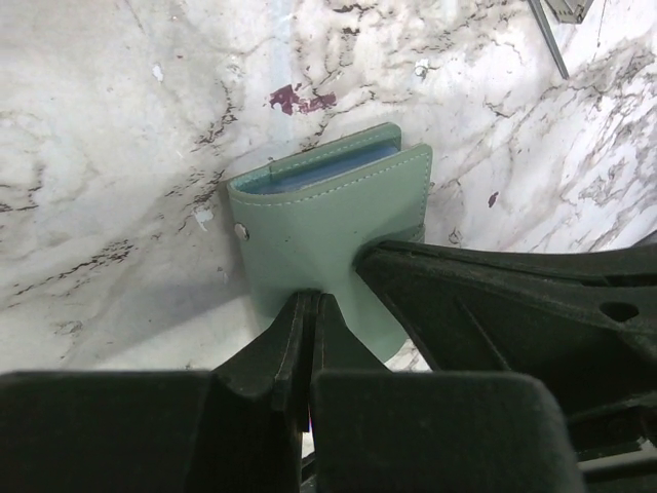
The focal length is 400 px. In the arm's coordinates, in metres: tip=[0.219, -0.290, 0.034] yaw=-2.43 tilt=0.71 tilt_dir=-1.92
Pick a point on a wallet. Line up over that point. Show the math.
Wallet: pixel (320, 204)
Going straight down, the gripper lands at: (282, 274)
Offset right in the image: about 0.002 m
Offset up in the image: about 0.039 m
Image right, in the arm's axes = (cos(yaw), sin(yaw)) = (cos(-2.43), sin(-2.43)) = (-0.757, -0.653)
Image up, in the arm's axes = (-sin(yaw), cos(yaw)) = (0.653, -0.757)
Move = offset right * image right + offset up * image up = 0.002 * (-0.757, -0.653) + 0.039 * (0.653, -0.757) = (0.024, -0.031) m
Goal = tip + move = (0.219, -0.290) + (0.024, -0.031) = (0.243, -0.321) m
Distance to move = sqrt(0.024^2 + (-0.031)^2) = 0.039 m
Lined up to begin with (within 0.02 m)? 0.039 >= 0.02, so no
